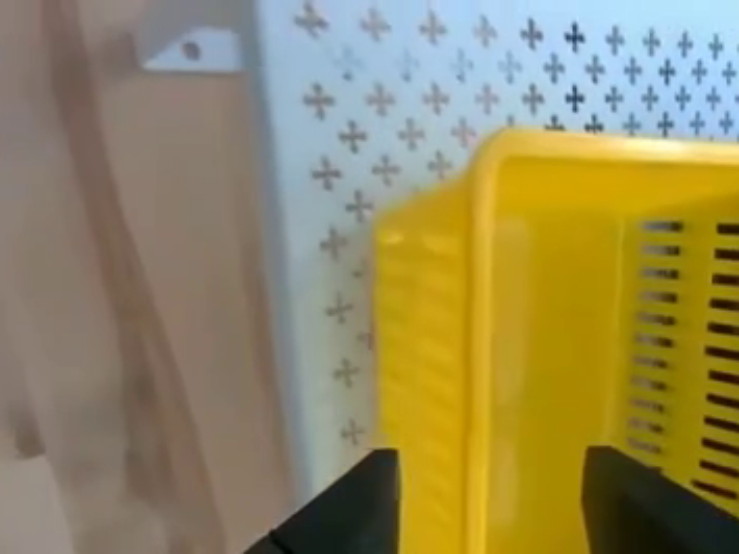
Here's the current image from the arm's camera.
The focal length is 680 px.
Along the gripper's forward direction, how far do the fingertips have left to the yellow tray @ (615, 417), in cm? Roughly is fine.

11 cm.

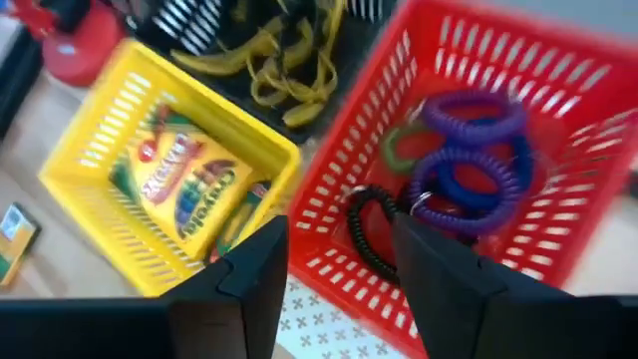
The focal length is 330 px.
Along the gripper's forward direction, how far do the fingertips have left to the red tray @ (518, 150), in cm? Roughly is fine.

7 cm.

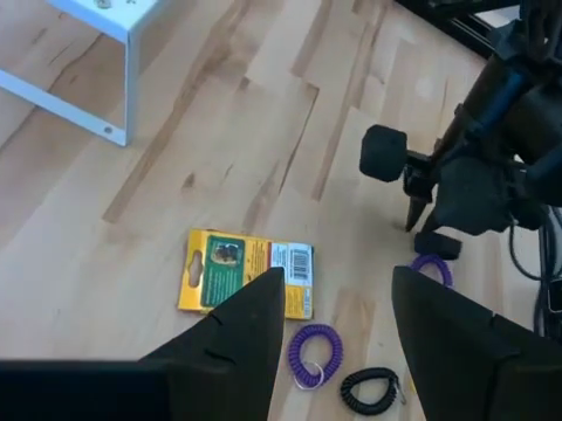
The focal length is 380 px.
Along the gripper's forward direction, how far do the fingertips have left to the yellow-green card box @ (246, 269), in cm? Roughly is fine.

20 cm.

